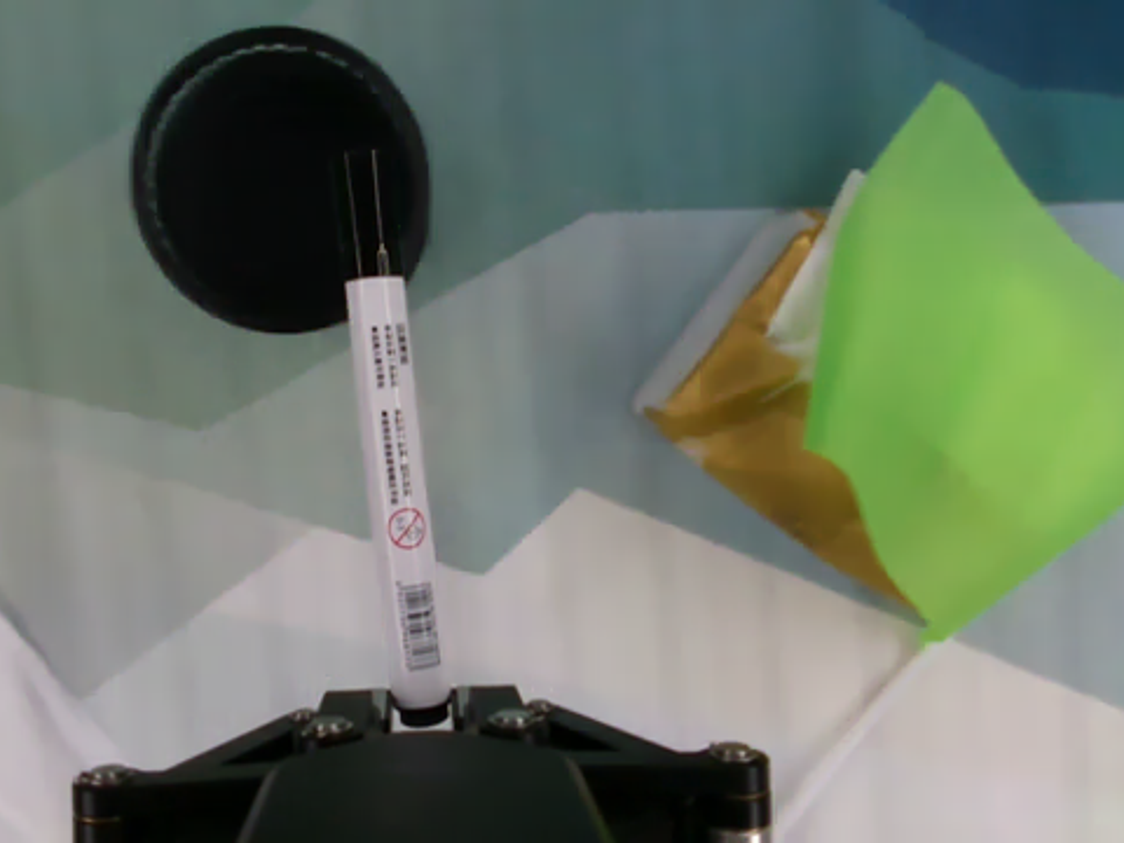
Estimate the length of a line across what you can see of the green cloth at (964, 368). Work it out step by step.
True span ≈ 13.5 cm
Endpoints: (848, 219), (1090, 530)
Apparent span = √((1090 − 848)² + (530 − 219)²) = 394 px
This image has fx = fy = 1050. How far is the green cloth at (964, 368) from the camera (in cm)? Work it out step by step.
Depth = focal length × true span ÷ apparent span = 1050 × 13.5 ÷ 394 = 36.0 cm
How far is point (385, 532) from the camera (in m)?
0.169
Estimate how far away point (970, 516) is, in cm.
35.7
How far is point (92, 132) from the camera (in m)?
0.412
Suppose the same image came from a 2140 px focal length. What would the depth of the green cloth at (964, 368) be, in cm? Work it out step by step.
Depth = focal length × true span ÷ apparent span = 2140 × 13.5 ÷ 394 = 73.3 cm
